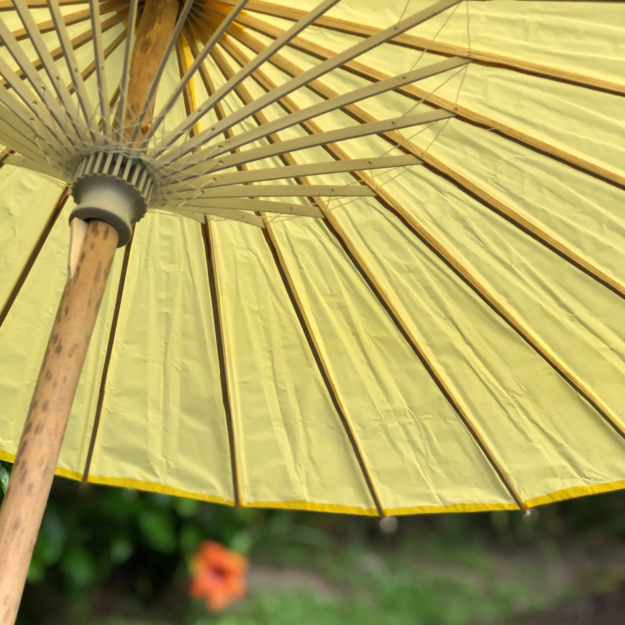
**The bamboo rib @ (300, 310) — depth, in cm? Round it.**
~83 cm.

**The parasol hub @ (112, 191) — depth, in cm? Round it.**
~68 cm.

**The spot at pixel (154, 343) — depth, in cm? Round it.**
~87 cm.

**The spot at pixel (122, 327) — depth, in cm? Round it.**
~86 cm.

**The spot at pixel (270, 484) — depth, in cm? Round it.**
~89 cm.

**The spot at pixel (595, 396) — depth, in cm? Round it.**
~78 cm.

